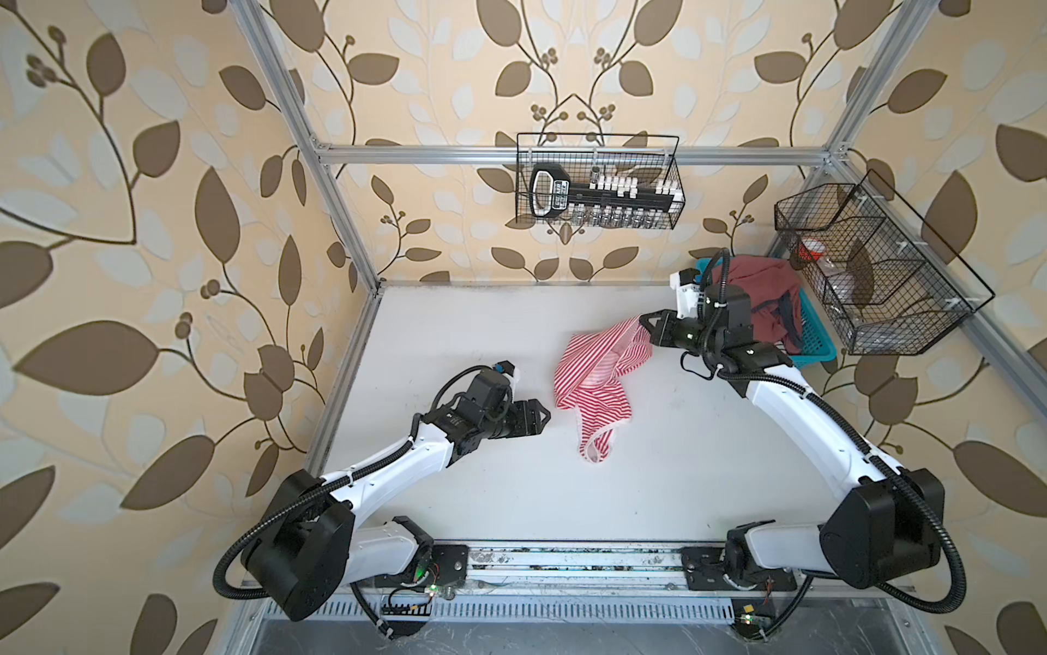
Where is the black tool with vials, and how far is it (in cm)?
(601, 197), 85.1 cm
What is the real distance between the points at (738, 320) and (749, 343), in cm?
4.7
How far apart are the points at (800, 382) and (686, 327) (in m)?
0.203
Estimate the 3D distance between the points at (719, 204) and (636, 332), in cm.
49.7
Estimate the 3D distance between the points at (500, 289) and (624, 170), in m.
0.494
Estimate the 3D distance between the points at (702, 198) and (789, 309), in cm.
37.2
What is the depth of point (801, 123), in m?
0.893
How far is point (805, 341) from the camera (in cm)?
102.5
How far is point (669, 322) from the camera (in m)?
0.713
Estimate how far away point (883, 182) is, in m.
0.771
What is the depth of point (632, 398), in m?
0.993
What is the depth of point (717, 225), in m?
1.102
